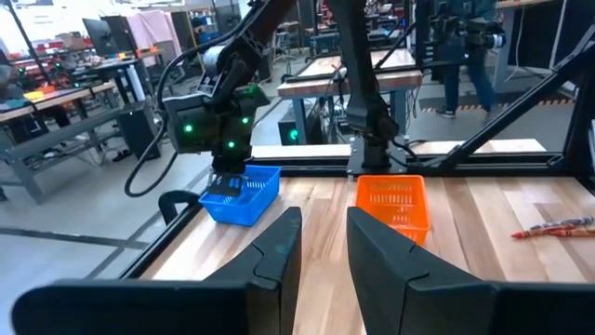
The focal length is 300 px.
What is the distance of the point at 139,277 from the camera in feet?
1.62

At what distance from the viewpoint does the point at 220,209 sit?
0.56m

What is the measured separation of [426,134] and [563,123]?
118.5 cm

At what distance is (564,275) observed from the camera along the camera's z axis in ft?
1.24

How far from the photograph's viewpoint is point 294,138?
220.9 cm

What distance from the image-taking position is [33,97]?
2.78 metres

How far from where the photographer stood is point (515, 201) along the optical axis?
0.52 meters

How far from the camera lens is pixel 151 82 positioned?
4.67 m

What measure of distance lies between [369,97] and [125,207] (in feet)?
8.32

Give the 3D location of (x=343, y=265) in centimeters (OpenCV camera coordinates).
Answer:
(6.6, 14.4, 45.3)

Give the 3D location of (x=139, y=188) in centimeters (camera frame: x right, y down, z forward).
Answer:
(-147.5, 17.1, 277.1)

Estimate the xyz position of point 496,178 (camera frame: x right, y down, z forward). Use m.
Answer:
(0.393, 0.016, 0.594)

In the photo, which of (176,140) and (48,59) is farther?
(48,59)

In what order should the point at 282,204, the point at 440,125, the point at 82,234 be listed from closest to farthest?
the point at 282,204, the point at 82,234, the point at 440,125

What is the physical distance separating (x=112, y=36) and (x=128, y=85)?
23.14 inches

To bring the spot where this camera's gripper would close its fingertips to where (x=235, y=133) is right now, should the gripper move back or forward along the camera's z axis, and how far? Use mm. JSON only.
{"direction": "forward", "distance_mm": 352}

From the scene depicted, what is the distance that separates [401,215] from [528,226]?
19.1cm

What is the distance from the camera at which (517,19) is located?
3371 millimetres

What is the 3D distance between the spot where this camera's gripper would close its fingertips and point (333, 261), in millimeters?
377

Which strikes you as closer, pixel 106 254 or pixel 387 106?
pixel 387 106

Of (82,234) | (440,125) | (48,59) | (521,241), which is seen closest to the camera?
(521,241)

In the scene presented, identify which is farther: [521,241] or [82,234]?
[82,234]

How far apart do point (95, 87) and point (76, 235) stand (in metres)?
1.79

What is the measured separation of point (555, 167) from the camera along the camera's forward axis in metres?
0.56

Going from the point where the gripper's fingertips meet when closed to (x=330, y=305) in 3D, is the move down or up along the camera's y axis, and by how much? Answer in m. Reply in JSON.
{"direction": "down", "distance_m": 0.159}

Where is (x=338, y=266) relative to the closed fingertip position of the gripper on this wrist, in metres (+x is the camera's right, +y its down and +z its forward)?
(0.049, 0.126, 0.343)

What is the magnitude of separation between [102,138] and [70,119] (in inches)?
15.13
